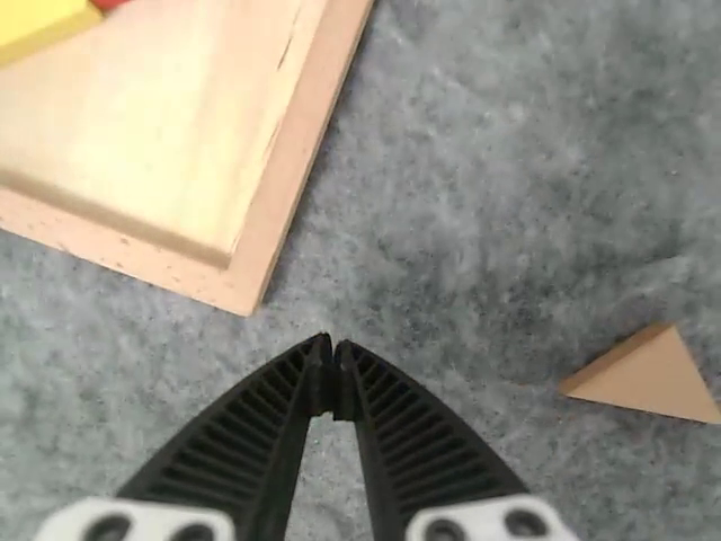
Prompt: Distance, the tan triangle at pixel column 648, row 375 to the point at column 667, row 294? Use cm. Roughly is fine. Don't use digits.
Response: Two centimetres

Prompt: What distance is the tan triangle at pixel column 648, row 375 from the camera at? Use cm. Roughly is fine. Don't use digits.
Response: Fourteen centimetres

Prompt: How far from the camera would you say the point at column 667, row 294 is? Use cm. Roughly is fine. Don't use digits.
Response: Fourteen centimetres

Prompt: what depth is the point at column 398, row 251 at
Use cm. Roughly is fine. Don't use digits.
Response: Fourteen centimetres

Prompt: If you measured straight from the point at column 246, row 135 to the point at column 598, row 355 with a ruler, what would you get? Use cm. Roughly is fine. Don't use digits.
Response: Eleven centimetres

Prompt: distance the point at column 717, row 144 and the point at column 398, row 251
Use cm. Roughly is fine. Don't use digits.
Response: Nine centimetres

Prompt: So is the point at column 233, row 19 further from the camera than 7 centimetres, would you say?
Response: Yes

